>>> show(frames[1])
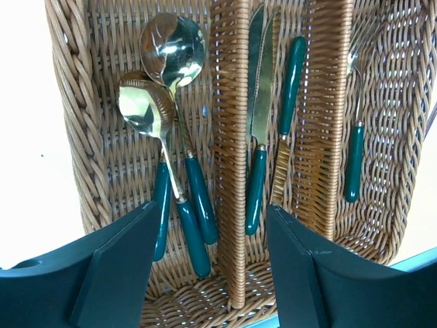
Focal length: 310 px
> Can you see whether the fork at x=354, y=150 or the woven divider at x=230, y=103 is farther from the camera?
the fork
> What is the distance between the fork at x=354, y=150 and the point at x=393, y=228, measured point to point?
3.5 in
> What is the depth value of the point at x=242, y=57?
7.6 in
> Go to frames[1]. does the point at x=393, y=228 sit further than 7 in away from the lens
yes
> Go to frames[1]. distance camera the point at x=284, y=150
11.0 in
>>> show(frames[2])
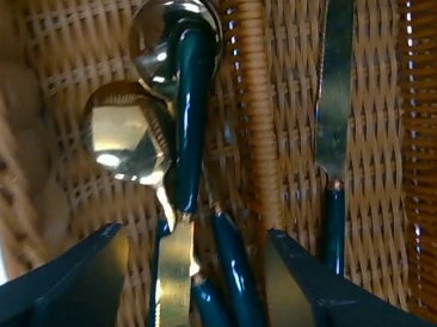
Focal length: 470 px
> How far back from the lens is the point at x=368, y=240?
9.9 in
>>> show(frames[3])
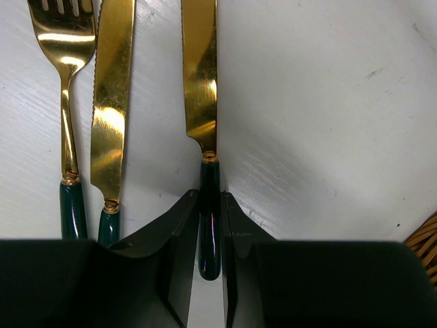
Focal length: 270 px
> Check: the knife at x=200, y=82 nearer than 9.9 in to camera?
yes
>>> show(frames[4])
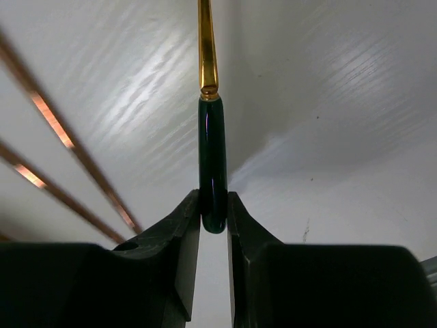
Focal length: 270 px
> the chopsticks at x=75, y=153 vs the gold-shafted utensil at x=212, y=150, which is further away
the chopsticks
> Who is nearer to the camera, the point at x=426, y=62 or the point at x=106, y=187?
the point at x=426, y=62
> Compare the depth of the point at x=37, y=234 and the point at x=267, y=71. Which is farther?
the point at x=37, y=234
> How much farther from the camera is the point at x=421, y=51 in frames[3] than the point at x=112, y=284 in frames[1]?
1.5 in
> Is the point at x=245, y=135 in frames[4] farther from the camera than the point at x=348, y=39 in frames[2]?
no
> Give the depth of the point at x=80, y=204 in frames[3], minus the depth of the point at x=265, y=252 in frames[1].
-6.7 in
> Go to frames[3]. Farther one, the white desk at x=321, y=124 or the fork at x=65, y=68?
the white desk
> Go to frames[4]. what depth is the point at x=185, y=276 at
3.3 in
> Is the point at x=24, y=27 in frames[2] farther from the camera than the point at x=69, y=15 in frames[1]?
yes
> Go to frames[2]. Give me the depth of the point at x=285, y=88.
9.0 in
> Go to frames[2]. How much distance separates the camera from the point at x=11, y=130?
6.5 in
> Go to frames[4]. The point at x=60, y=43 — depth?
4.9 in
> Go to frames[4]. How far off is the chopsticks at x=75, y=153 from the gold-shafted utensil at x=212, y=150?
3.6 in
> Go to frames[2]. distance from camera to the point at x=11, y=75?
6.9 in
